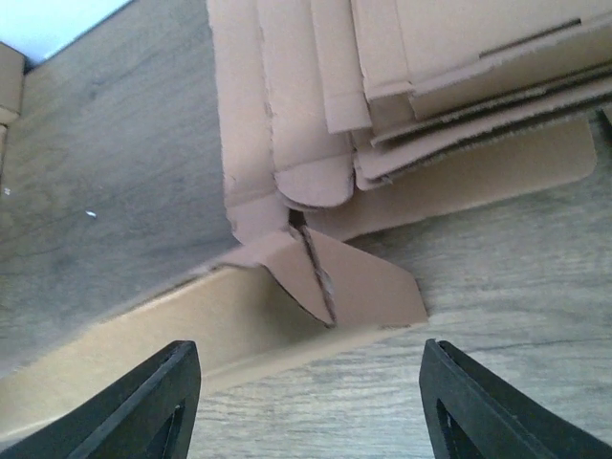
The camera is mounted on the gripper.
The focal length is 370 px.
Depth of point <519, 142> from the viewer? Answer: 19.9 centimetres
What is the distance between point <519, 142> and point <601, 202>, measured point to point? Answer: 5.0 centimetres
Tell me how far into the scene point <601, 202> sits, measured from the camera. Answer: 18.8 centimetres
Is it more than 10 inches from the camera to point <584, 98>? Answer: No
